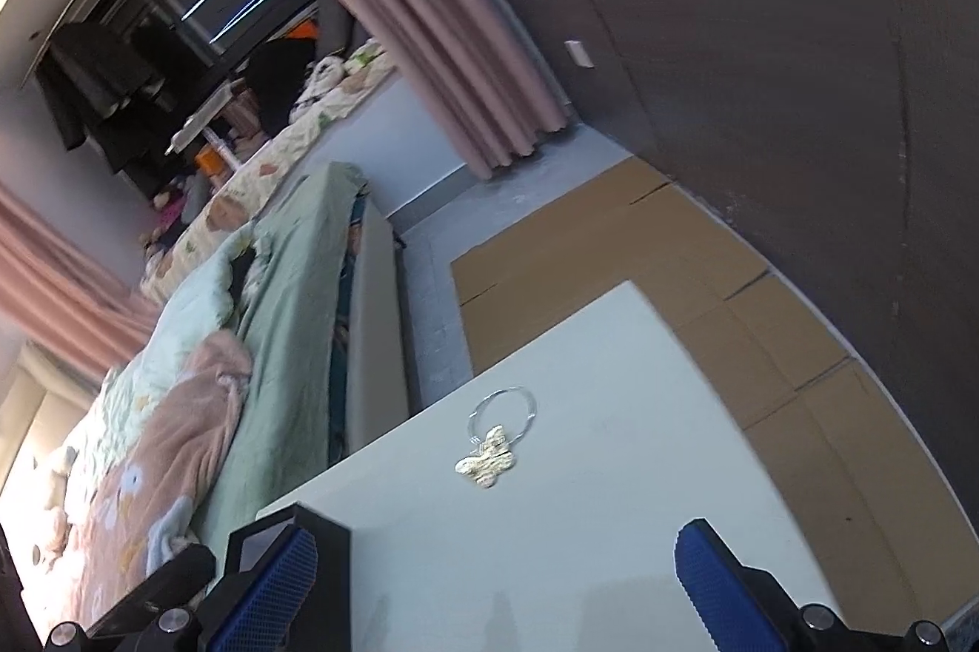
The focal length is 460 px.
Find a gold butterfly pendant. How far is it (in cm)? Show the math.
Position in the image: (492, 456)
Edges: (471, 479), (507, 442)
Size in the image = √((507 - 471)² + (479 - 442)²) = 52 px
Physical size ≈ 3.7 cm
Depth = focal length × physical size / size in the image = 460 × 3.7 / 52 = 32.7 cm
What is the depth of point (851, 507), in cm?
49.2
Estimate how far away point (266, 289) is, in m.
0.904
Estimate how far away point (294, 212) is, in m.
1.196
